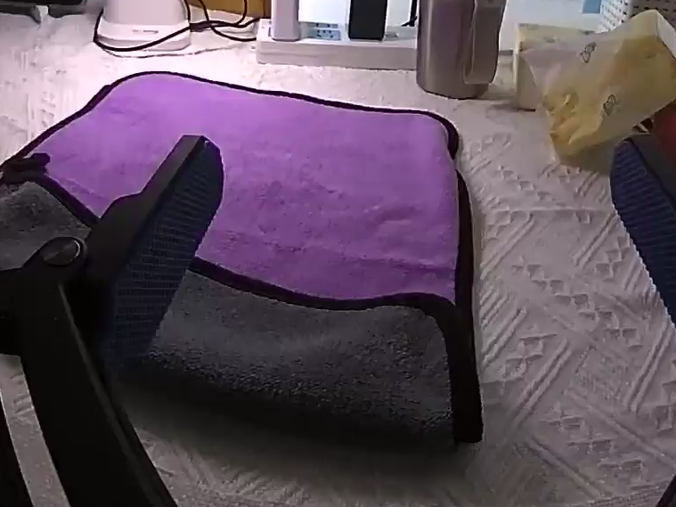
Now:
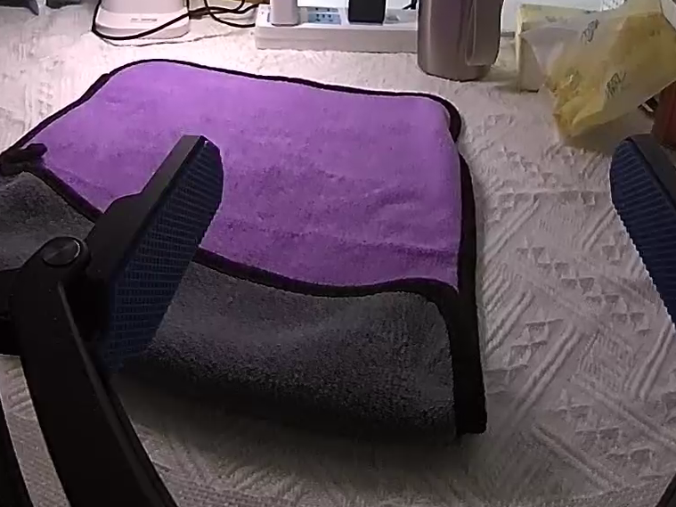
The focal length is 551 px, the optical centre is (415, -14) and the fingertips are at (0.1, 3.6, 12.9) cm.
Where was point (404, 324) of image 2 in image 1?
[403, 336]
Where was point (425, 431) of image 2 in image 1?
[422, 440]
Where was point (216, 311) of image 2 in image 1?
[220, 322]
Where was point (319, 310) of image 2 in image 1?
[320, 322]
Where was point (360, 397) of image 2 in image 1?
[360, 406]
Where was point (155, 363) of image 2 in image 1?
[158, 369]
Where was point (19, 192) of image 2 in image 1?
[24, 202]
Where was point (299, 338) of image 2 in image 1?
[301, 349]
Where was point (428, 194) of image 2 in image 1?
[427, 210]
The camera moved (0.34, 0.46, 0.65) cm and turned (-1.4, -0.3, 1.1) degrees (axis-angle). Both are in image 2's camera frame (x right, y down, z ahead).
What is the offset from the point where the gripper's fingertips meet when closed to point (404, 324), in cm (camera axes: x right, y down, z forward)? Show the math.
Match in image 1: (403, 336)
Lens distortion: too large to triangulate
Depth by eye ≈ 18.8 cm
Right of the camera ≈ -0.4 cm
Down from the camera ≈ 13.3 cm
Offset = (right, down, depth) − fingertips = (-0.4, 13.3, 18.8) − (0.1, 3.6, 12.9) = (-0.5, 9.7, 5.9) cm
Is that point where the fingertips would close? no
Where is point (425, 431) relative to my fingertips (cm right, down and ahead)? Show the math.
Match in image 1: (422, 440)
Lens distortion: too large to triangulate
Depth by eye ≈ 14.5 cm
Right of the camera ≈ 0.3 cm
Down from the camera ≈ 15.5 cm
Offset = (right, down, depth) − fingertips = (0.3, 15.5, 14.5) − (0.1, 3.6, 12.9) = (0.2, 11.9, 1.6) cm
Is that point where the fingertips would close? no
